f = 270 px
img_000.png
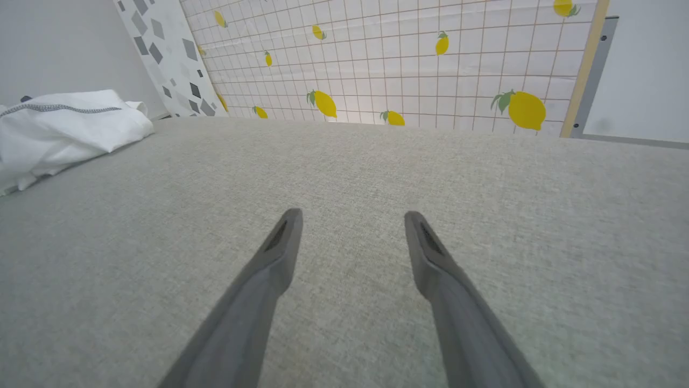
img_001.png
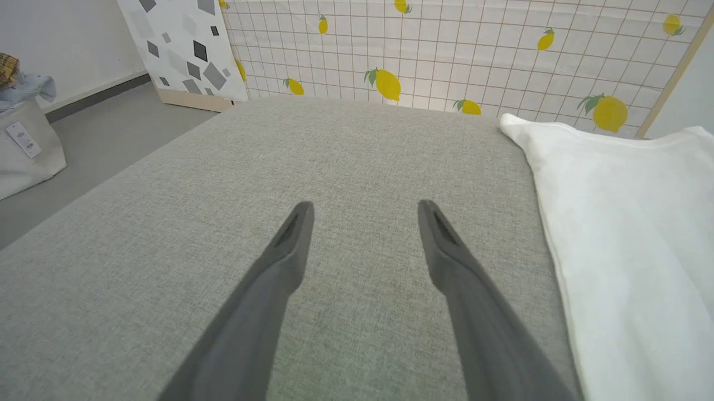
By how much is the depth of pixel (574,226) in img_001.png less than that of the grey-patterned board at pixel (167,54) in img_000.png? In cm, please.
103.1
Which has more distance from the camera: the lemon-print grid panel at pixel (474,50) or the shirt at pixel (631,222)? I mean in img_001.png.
lemon-print grid panel
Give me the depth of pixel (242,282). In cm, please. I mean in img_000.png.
7.4
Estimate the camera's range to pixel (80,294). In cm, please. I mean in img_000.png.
13.9
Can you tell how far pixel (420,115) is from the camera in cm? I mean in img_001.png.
34.1
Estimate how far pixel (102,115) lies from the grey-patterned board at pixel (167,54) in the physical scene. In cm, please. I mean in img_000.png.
114.7
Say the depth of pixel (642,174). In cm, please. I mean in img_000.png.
15.3
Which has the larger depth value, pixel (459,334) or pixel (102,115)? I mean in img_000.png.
pixel (102,115)
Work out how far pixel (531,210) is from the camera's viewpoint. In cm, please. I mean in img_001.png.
19.4
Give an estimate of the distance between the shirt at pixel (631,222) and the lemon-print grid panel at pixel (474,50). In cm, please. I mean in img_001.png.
68.3
